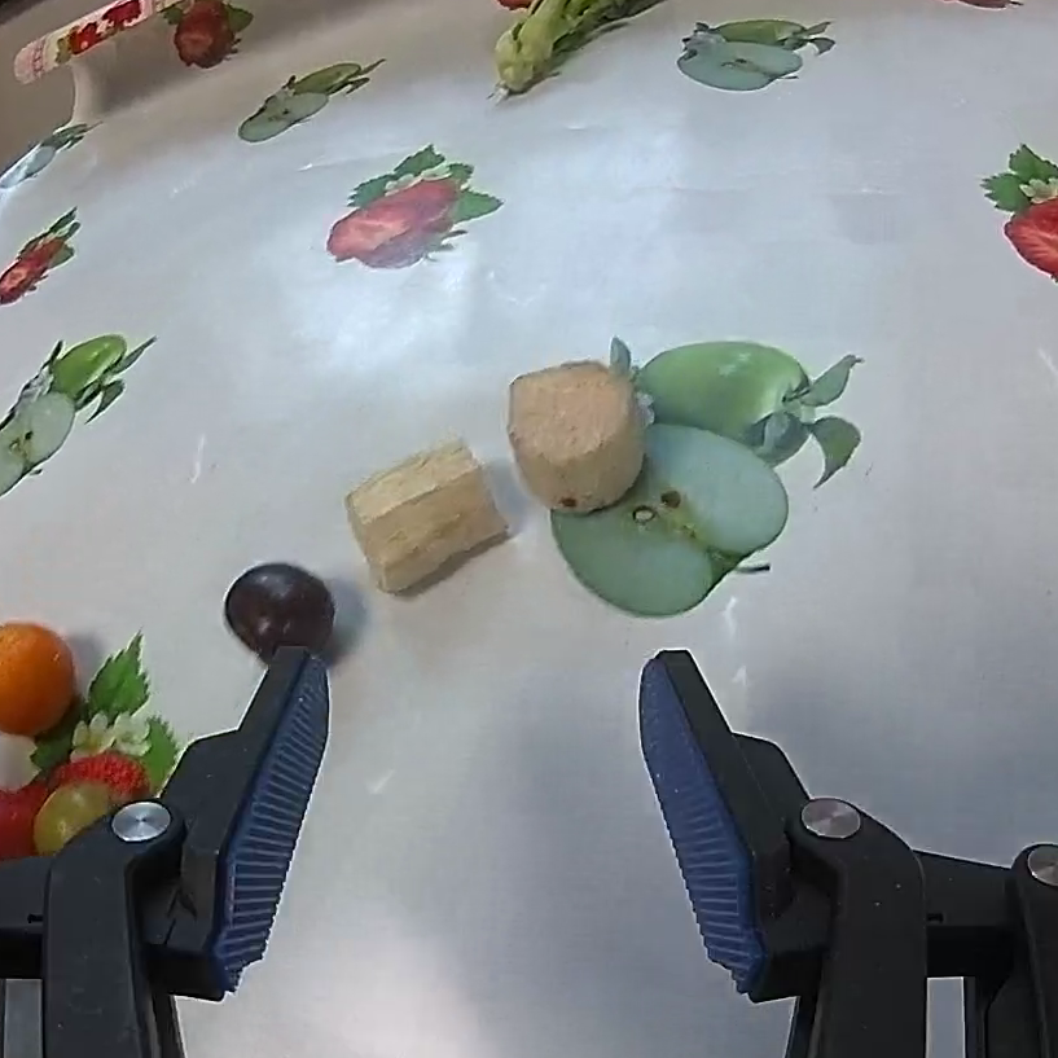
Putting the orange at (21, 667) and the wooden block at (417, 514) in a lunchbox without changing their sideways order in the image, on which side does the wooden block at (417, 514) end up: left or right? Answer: right
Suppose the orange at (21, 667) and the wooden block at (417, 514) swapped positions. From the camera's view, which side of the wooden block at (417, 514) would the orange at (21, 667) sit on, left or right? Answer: right
